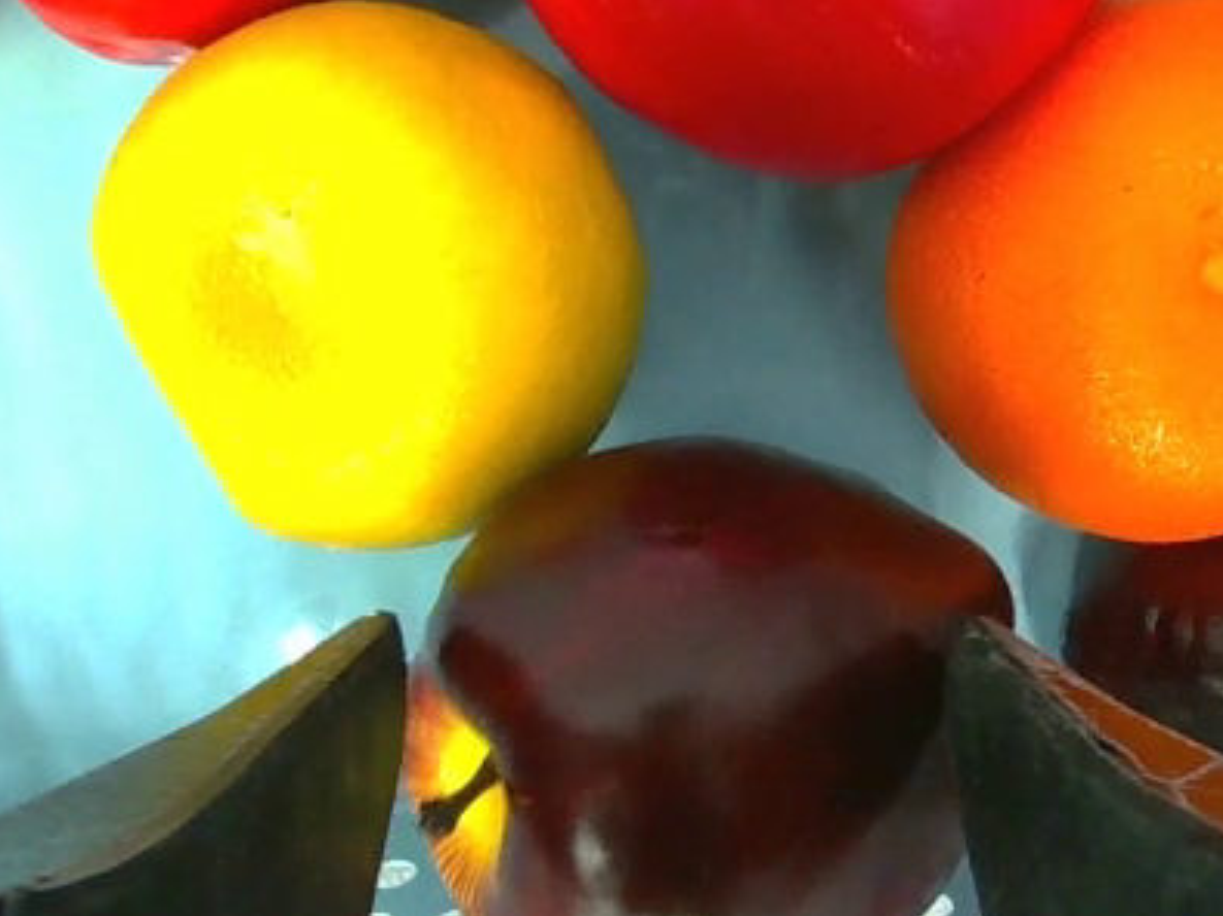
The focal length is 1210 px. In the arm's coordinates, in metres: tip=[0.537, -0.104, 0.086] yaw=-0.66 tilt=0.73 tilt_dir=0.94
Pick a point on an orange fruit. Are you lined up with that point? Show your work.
Orange fruit: pixel (1178, 276)
Going straight down, the gripper lands at: (672, 632)
Offset right in the picture ≈ 0.063 m
Offset up in the picture ≈ 0.044 m
Picture right, in the arm's axes = (cos(yaw), sin(yaw)) = (cos(-0.66), sin(-0.66)) = (0.790, -0.613)
Picture up, in the arm's axes = (-sin(yaw), cos(yaw)) = (0.613, 0.790)
Move = offset right · picture right + offset up · picture up = 0.063 · (0.790, -0.613) + 0.044 · (0.613, 0.790) = (0.077, -0.004) m
Goal = tip + move = (0.537, -0.104) + (0.077, -0.004) = (0.614, -0.108) m
Length of the move = √(0.077² + (-0.004)²) = 0.077 m
Lined up (within 0.02 m)? 0.077 ≥ 0.02, so no
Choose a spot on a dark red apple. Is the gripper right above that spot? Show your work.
Dark red apple: pixel (682, 787)
Going straight down, the gripper lands at: (672, 632)
Offset right in the picture ≈ 0.002 m
Offset up in the picture ≈ -0.009 m
Picture right, in the arm's axes = (cos(yaw), sin(yaw)) = (cos(-0.66), sin(-0.66)) = (0.790, -0.613)
Picture up, in the arm's axes = (-sin(yaw), cos(yaw)) = (0.613, 0.790)
Move = offset right · picture right + offset up · picture up = 0.002 · (0.790, -0.613) + (-0.009) · (0.613, 0.790) = (-0.004, -0.008) m
Goal = tip + move = (0.537, -0.104) + (-0.004, -0.008) = (0.533, -0.112) m
Length of the move = √((-0.004)² + (-0.008)²) = 0.009 m
Lined up (within 0.02 m)? 0.009 < 0.02, so yes
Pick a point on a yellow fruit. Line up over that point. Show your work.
Yellow fruit: pixel (366, 246)
Going straight down, the gripper lands at: (672, 632)
Offset right in the picture ≈ -0.038 m
Offset up in the picture ≈ 0.047 m
Picture right, in the arm's axes = (cos(yaw), sin(yaw)) = (cos(-0.66), sin(-0.66)) = (0.790, -0.613)
Picture up, in the arm's axes = (-sin(yaw), cos(yaw)) = (0.613, 0.790)
Move = offset right · picture right + offset up · picture up = -0.038 · (0.790, -0.613) + 0.047 · (0.613, 0.790) = (-0.001, 0.060) m
Goal = tip + move = (0.537, -0.104) + (-0.001, 0.060) = (0.536, -0.044) m
Length of the move = √((-0.001)² + 0.060²) = 0.060 m
Lined up to begin with (within 0.02 m)? 0.060 ≥ 0.02, so no
